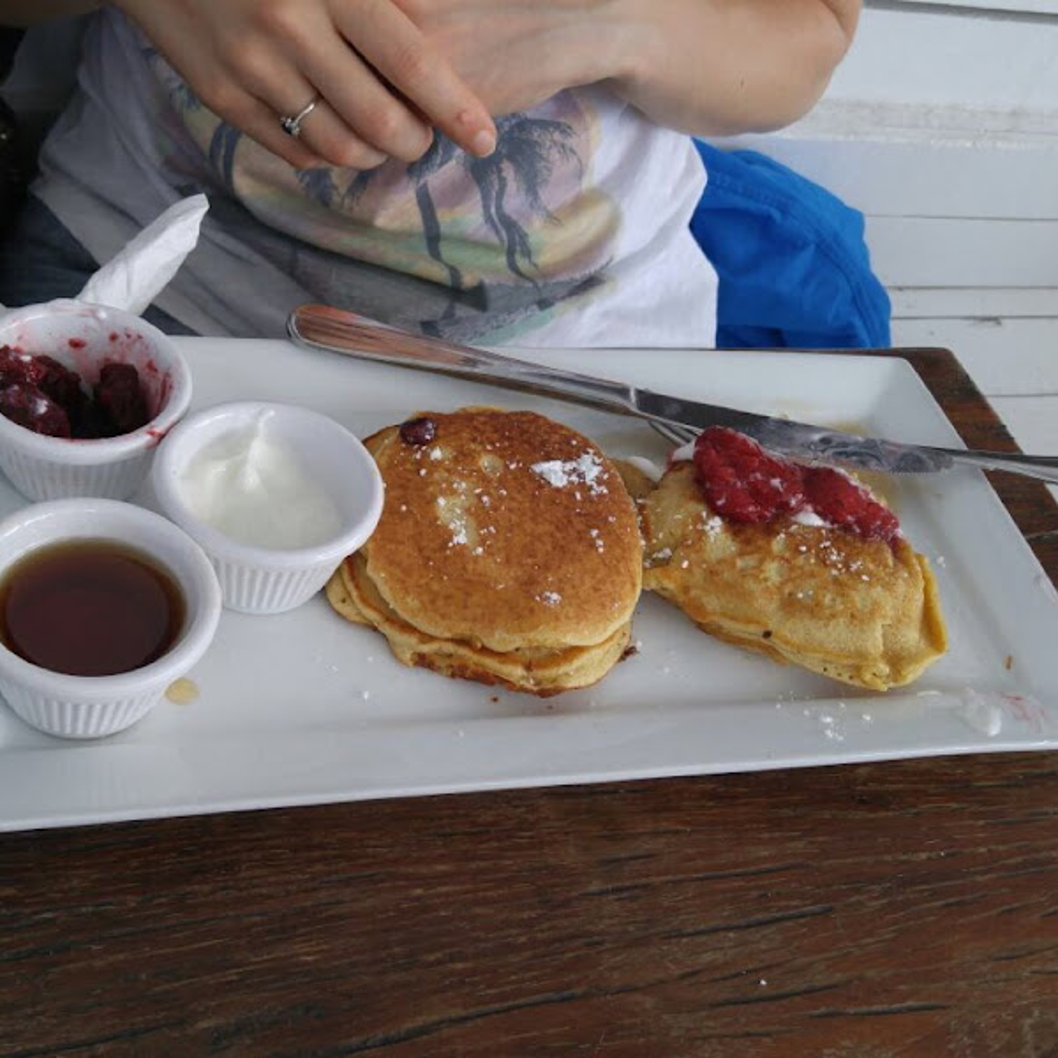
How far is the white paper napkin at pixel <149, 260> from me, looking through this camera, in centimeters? 58.3 centimeters.
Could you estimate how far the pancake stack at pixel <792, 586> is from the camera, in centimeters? 58.9 centimeters.
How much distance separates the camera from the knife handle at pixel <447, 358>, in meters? 0.632 meters.
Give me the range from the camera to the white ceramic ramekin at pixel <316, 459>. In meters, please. 0.565 meters.
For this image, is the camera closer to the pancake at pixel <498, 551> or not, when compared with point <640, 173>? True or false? True.
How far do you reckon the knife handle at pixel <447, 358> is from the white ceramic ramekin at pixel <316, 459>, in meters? 0.086 meters.
